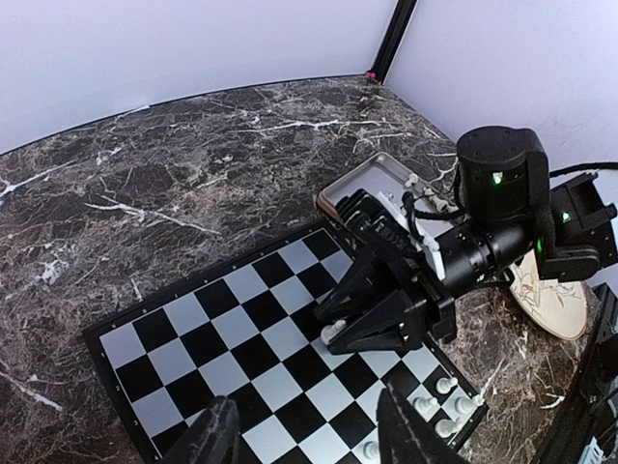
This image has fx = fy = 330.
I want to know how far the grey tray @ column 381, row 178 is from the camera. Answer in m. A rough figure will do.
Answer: Maybe 0.47 m.
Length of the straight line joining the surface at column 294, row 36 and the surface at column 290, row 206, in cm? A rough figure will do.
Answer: I'd say 38 cm.
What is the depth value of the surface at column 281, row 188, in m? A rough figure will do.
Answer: 0.41 m or so.
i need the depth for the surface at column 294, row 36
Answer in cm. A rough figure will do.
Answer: The camera is 56 cm from the surface at column 294, row 36.
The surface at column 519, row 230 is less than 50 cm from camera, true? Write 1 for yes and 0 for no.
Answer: 1
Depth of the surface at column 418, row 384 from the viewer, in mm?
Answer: 276 mm from the camera.
